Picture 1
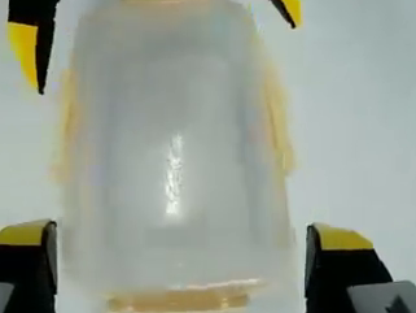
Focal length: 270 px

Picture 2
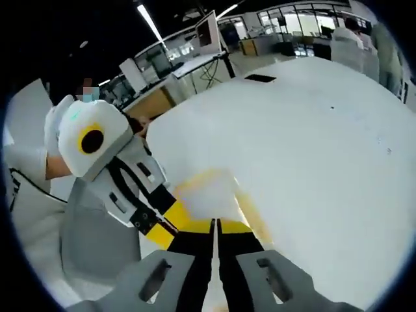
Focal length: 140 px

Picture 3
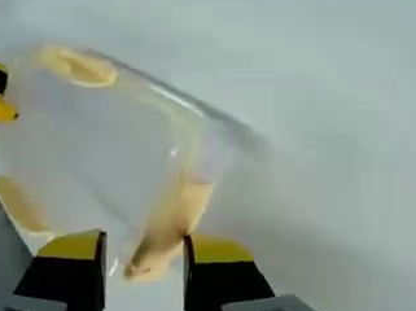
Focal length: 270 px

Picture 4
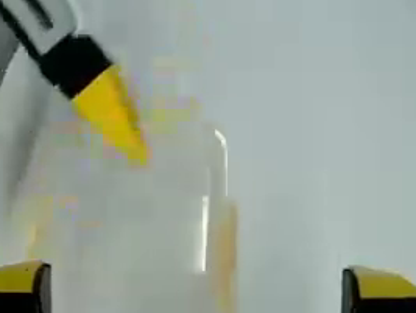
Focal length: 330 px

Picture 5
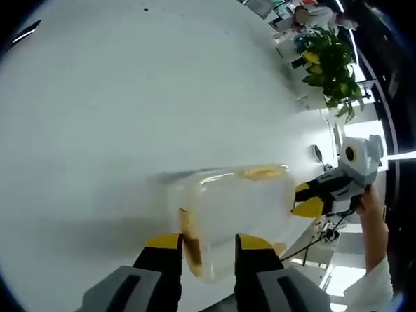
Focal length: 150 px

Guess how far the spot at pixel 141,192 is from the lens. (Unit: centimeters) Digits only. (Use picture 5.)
14.8
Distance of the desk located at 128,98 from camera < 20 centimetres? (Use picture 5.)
yes
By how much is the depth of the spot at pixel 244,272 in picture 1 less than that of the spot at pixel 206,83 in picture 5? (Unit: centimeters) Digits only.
3.8
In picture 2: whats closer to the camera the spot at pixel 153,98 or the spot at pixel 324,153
spot at pixel 324,153
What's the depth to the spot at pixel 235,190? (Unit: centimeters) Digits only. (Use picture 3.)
18.0
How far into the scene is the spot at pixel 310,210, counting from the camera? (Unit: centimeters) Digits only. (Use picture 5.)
16.0
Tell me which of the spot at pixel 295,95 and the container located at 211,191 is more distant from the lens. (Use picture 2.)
spot at pixel 295,95
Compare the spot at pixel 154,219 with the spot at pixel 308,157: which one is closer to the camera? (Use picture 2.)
spot at pixel 154,219
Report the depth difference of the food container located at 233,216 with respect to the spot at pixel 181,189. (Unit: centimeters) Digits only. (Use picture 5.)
3.5
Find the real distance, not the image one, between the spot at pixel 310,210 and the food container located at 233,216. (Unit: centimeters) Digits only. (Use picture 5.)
11.8
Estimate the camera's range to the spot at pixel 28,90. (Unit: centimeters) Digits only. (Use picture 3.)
27.9
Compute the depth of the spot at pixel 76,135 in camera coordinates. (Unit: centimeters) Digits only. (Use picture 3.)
23.8
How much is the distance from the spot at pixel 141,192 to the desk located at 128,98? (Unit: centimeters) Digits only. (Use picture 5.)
11.3
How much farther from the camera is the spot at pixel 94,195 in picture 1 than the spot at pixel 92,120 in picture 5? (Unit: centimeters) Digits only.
6.3
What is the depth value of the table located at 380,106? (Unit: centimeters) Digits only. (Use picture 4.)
27.6
